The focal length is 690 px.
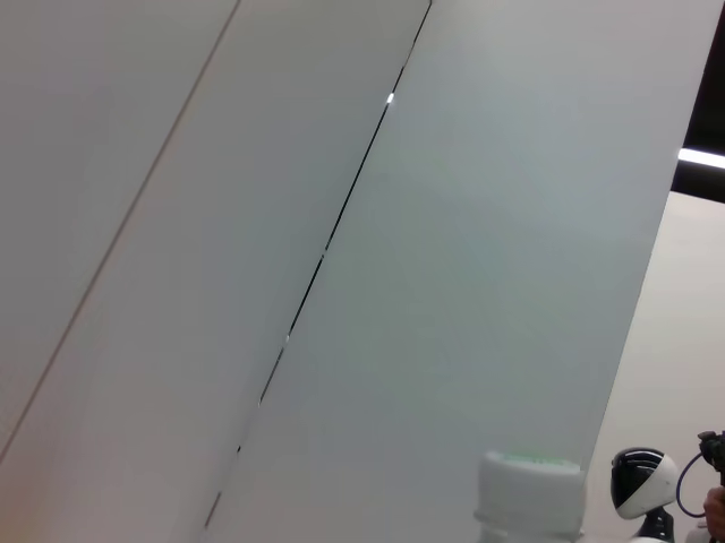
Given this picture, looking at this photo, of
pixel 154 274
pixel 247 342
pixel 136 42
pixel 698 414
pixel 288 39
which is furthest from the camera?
pixel 698 414

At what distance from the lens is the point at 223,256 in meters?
0.689

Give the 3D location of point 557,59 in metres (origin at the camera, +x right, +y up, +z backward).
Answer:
(0.287, 0.304, -0.982)

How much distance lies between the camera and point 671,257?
2627 millimetres

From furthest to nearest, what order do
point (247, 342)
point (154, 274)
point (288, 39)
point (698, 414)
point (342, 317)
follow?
point (698, 414) → point (342, 317) → point (247, 342) → point (288, 39) → point (154, 274)

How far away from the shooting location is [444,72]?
3.295 ft

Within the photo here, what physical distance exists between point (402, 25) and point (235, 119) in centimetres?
42.9

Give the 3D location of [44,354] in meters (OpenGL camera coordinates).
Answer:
(-0.221, -0.057, -0.496)

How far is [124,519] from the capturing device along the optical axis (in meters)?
0.669

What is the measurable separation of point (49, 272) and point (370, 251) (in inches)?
19.98

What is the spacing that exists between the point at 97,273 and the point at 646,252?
662mm

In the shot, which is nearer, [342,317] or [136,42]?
[136,42]

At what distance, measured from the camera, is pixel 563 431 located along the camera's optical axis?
816mm

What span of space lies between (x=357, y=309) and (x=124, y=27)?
0.505 meters

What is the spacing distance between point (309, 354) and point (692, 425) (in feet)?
6.479

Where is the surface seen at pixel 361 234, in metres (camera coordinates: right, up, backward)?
(0.010, 0.054, -0.939)

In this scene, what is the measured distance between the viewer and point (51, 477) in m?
0.546

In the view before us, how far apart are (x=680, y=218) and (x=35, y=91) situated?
2.672 m

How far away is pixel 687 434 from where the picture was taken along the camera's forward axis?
238.5 centimetres

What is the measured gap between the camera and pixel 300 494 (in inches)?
33.08

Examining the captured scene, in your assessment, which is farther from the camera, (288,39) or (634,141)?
(634,141)

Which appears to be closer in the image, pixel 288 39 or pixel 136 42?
pixel 136 42

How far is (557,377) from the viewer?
2.748 feet
